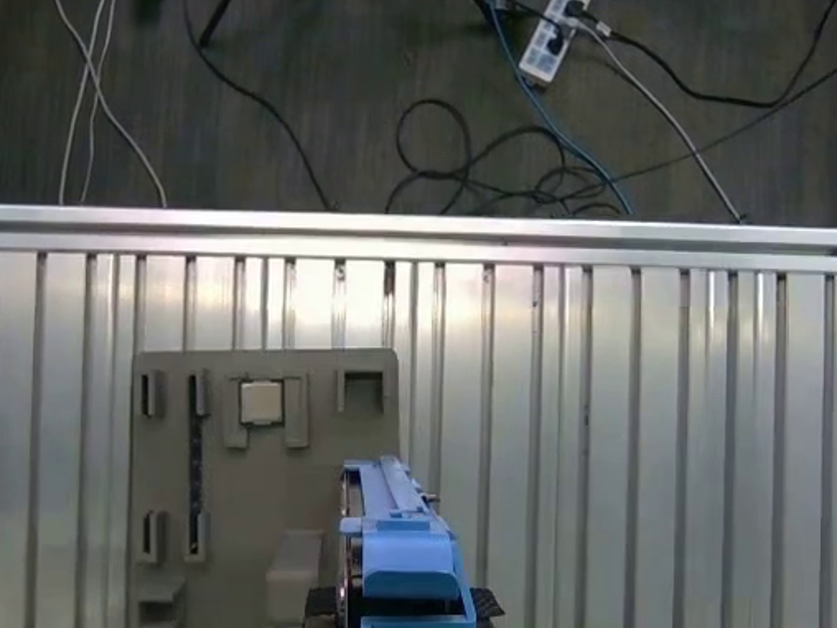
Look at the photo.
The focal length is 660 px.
From the camera's view, would pushing the disk on its right side make it slide toward the small silver chip at (261, 399)? -> yes
Taking error as where the robot ended minus where it should be, in image x increasing rightward: if it should be at the disk but ended at the small silver chip at (261, 399), is the error negative or positive? -> negative
After flipping this image so top swaps with bottom, is the grey holder plate at (168, 460) on the left or right? -> left
Would a stick that only spans the distance from the camera to the small silver chip at (261, 399) be long enough to touch the disk from the camera? -> yes
Which direction of camera yaw, left or right, would take the grey holder plate at (168, 460) farther from the middle of the image? -> right
